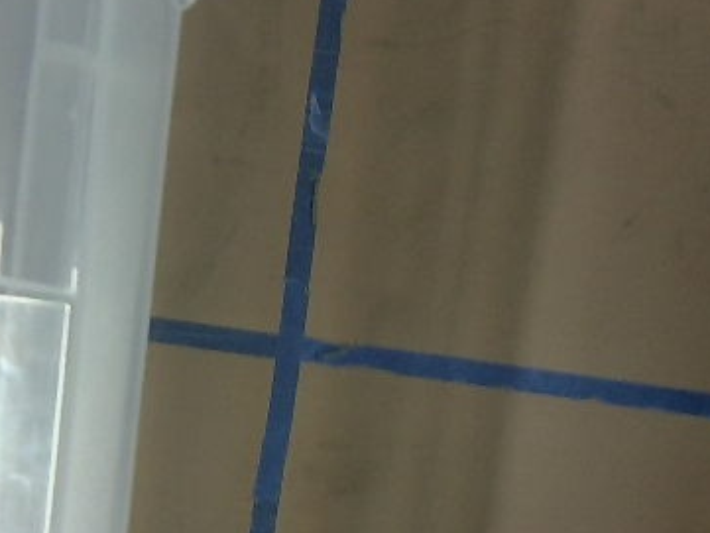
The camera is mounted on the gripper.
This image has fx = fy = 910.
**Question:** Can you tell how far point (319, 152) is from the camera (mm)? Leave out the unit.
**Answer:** 354

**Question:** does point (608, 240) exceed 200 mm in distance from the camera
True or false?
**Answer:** True

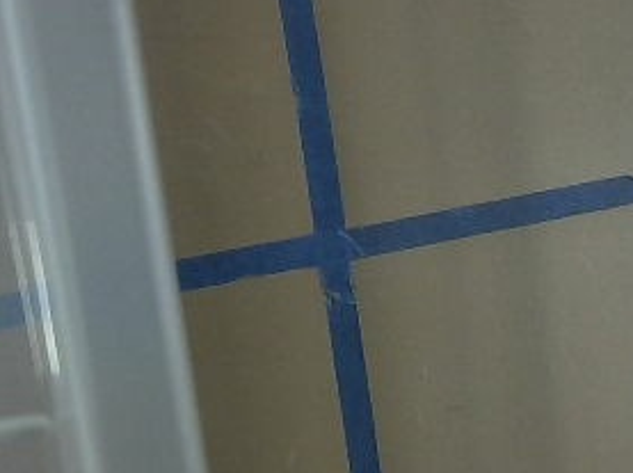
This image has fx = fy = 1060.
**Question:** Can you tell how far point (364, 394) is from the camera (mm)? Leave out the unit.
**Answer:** 339

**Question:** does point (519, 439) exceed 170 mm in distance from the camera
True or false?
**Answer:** True

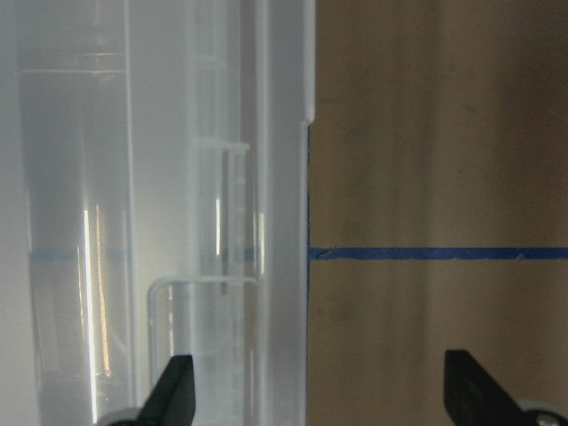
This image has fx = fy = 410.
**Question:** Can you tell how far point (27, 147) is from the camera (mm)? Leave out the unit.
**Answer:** 309

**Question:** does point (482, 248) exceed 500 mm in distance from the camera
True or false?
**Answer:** False

